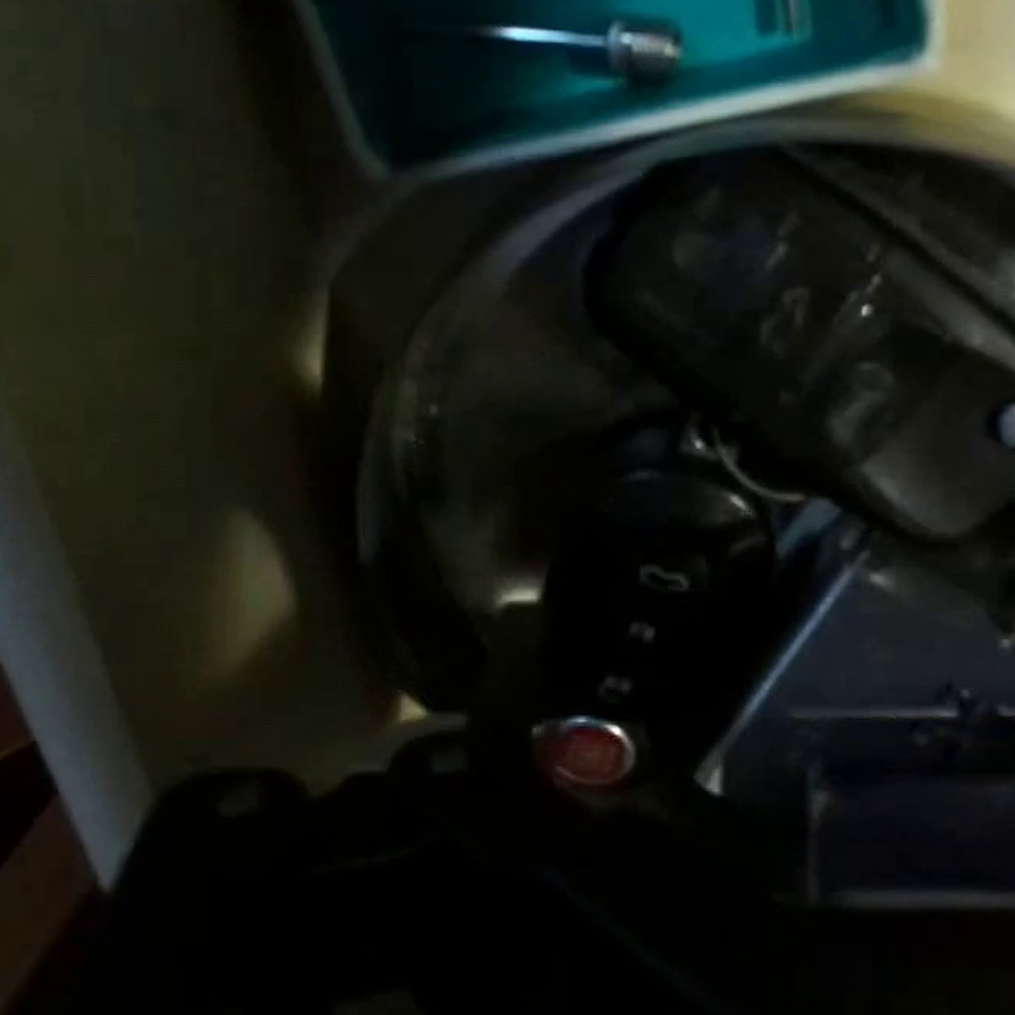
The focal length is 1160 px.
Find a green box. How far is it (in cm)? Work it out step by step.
Position in the image: (517, 94)
Edges: (332, 49), (922, 49)
Apparent size = 922 - 332 = 590 px
Physical size: about 6.8 cm
Distance from the camera = focal length * physical size / apparent size = 1160 * 6.8 / 590 = 13.4 cm
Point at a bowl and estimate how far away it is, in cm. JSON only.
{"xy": [501, 340], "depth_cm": 16.6}
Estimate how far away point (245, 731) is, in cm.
15.5
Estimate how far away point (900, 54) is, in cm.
12.9
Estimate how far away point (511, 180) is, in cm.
15.8
